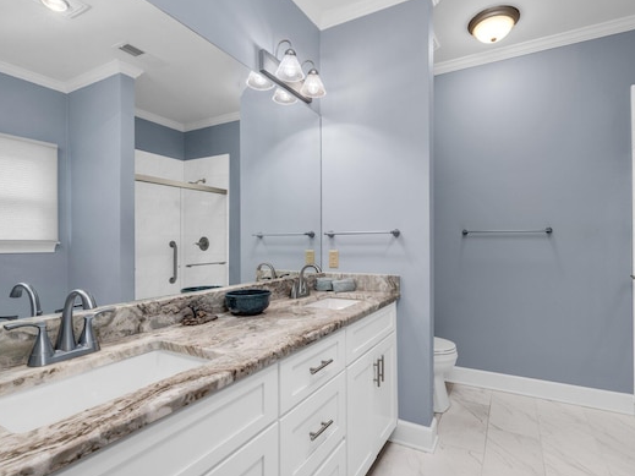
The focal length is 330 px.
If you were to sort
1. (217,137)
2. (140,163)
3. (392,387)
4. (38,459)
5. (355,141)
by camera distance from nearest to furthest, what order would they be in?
1. (38,459)
2. (140,163)
3. (217,137)
4. (392,387)
5. (355,141)

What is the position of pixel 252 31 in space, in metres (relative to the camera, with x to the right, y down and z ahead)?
(-0.32, -1.06, 1.76)

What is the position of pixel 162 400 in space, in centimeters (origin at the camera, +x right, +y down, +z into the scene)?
(-30, 32, 67)

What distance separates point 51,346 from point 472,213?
2608 millimetres

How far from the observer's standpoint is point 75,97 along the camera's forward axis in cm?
105

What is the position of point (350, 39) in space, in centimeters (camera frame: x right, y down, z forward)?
(22, -128, 217)

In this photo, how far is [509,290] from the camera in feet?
8.00

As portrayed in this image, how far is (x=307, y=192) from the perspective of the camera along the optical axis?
2.18 m

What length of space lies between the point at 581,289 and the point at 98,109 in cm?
290

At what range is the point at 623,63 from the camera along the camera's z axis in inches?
83.6

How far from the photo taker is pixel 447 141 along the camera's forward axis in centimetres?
271

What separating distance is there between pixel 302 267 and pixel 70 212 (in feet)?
4.17

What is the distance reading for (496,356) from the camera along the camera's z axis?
2466 millimetres

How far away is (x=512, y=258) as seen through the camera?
2432mm

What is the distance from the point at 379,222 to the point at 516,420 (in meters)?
1.58

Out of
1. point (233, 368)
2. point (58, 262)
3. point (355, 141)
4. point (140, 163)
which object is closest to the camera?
point (233, 368)

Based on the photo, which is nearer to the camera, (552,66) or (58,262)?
(58,262)

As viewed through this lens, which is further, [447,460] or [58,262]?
[447,460]

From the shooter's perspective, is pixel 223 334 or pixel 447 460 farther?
pixel 447 460

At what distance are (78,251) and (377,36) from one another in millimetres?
1958

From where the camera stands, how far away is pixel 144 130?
128 centimetres

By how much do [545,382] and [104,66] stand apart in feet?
10.1

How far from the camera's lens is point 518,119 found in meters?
2.43
